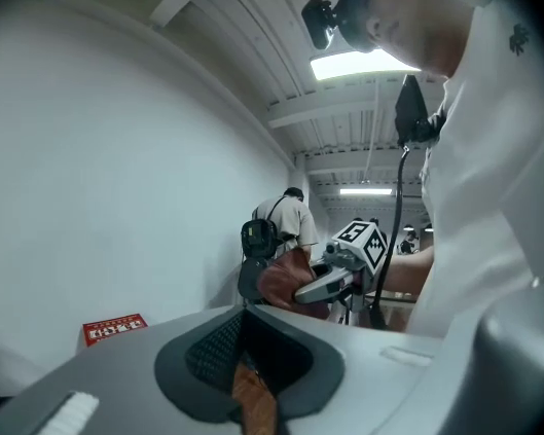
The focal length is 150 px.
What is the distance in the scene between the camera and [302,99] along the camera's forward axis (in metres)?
1.692

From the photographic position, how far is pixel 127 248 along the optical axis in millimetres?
591

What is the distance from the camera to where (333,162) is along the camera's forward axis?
2997 millimetres

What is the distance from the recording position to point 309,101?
5.413ft

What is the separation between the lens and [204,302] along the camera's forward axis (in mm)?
1004

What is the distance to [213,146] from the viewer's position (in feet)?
3.969

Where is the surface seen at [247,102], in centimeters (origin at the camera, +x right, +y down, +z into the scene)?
(-24.0, -129.1, 152.6)

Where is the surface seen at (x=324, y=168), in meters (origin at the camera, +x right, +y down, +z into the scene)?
(1.062, -1.000, 3.073)

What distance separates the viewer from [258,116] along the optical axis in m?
1.727

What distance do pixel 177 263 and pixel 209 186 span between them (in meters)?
0.632

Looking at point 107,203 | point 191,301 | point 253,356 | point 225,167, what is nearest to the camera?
point 253,356

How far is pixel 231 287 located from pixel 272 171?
163.3 centimetres

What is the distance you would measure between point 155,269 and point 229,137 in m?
1.319

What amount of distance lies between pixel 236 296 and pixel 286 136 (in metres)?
2.594

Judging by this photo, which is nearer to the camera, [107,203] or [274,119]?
[107,203]

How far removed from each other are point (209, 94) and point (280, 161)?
1.516m

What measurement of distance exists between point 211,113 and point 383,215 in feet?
14.634

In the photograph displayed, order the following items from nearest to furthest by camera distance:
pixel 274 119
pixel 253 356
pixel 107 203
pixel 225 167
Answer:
pixel 253 356
pixel 107 203
pixel 225 167
pixel 274 119

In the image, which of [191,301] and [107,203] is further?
[191,301]

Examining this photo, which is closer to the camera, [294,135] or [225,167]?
[225,167]

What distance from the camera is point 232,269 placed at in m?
1.344

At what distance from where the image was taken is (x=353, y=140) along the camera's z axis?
255.5cm

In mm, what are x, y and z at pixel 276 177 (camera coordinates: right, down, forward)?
(66, -602, 2317)
